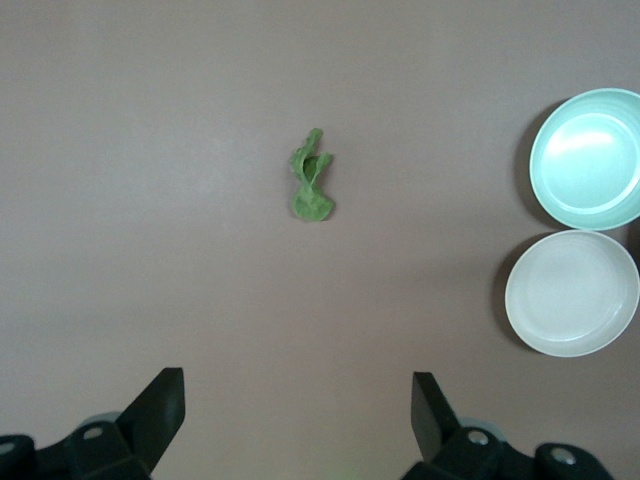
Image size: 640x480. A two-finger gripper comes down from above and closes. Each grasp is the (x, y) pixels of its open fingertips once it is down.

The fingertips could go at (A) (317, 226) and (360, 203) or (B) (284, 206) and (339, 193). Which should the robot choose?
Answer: B

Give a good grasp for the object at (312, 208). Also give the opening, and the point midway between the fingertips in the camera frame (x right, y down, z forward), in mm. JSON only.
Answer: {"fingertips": [[284, 176], [332, 176]], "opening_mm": 73, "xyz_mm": [-22, -102, 581]}

